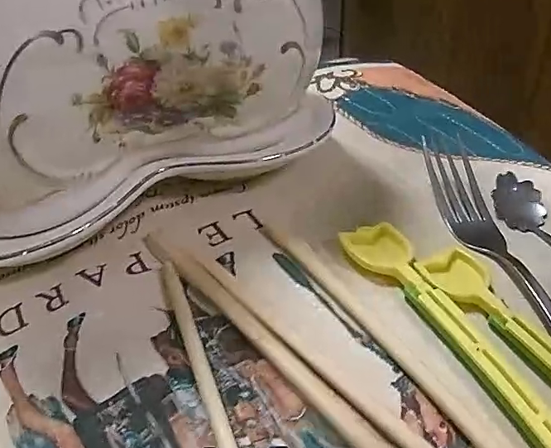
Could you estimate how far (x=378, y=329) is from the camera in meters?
0.156

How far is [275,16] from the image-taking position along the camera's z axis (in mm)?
171

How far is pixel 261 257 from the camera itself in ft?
0.618

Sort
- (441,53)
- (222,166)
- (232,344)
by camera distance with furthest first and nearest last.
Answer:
1. (441,53)
2. (222,166)
3. (232,344)

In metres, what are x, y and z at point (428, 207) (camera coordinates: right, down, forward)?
(0.066, -0.009, 0.215)

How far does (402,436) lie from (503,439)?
1.25 inches

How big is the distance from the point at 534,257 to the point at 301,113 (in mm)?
114

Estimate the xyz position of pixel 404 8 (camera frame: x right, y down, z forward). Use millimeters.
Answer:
(160, -274, 583)

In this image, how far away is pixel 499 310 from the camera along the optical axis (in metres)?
0.158

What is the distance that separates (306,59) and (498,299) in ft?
0.372

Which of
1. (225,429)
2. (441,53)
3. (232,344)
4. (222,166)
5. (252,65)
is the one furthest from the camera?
(441,53)

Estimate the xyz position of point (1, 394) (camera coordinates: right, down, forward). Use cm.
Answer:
(-8.7, 5.0, 13.8)

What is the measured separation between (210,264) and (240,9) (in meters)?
0.092

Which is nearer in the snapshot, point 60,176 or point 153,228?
point 60,176

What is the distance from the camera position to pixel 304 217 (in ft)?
0.685

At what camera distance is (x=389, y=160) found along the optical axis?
0.246 metres

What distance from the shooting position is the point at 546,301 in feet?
0.556

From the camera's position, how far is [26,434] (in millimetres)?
126

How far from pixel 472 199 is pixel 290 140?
0.085 meters

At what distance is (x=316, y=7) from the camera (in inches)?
7.43

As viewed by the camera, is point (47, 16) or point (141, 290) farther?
point (141, 290)

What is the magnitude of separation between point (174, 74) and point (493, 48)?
44.8cm

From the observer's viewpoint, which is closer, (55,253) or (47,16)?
(47,16)
